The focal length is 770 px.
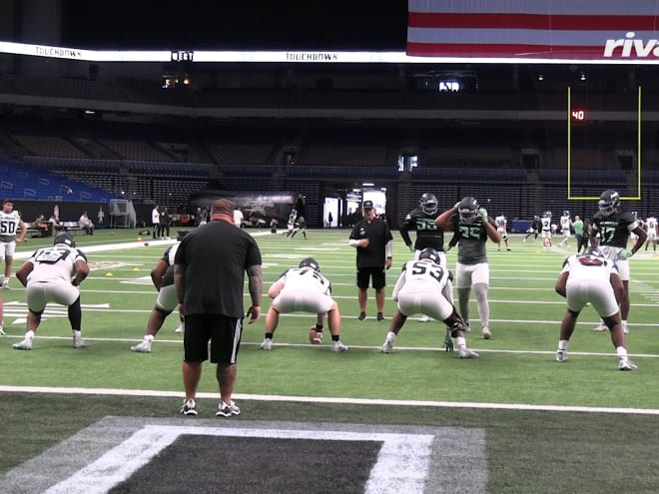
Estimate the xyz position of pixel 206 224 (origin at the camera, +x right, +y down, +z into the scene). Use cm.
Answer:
(-94, -17, 585)

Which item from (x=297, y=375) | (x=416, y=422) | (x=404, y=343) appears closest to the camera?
(x=416, y=422)

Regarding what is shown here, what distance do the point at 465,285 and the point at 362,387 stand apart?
10.8 ft

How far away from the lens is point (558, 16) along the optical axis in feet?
79.0

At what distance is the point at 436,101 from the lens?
54.2m

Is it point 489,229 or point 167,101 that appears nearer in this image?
point 489,229

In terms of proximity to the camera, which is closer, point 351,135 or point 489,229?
point 489,229

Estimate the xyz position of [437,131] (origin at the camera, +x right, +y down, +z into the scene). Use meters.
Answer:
(8.02, -8.57, 56.91)

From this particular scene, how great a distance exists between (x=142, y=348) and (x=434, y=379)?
327cm

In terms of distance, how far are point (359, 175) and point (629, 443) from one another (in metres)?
48.2

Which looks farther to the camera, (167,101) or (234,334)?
(167,101)

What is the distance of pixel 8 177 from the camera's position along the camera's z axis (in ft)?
142

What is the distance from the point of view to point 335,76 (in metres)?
57.9

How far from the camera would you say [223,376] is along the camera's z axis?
5.60 m

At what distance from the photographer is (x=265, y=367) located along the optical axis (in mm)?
7594

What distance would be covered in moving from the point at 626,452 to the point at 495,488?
3.81 ft

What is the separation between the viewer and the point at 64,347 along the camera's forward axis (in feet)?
28.3

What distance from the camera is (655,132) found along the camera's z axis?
5253cm

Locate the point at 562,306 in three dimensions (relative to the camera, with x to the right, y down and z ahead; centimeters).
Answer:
(388, 100, 1280)

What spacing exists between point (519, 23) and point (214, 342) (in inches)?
840

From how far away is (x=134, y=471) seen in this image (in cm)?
434

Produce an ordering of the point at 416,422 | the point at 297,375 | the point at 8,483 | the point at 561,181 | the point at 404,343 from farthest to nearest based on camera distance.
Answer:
1. the point at 561,181
2. the point at 404,343
3. the point at 297,375
4. the point at 416,422
5. the point at 8,483

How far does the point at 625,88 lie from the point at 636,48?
103ft
